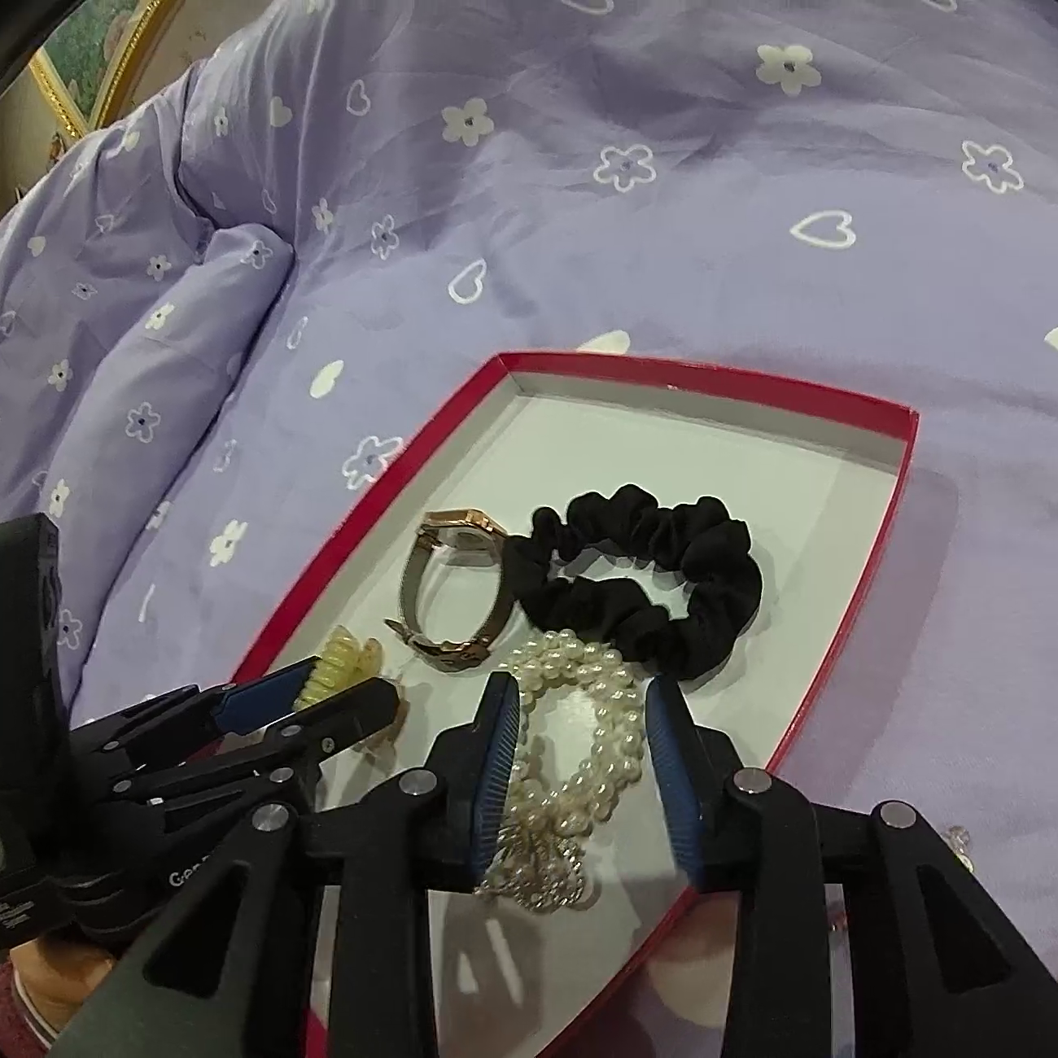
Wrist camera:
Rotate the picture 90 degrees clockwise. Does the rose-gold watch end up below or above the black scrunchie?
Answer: above
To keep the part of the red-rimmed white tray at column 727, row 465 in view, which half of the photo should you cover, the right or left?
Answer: left
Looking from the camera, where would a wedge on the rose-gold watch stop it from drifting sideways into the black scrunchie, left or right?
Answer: right
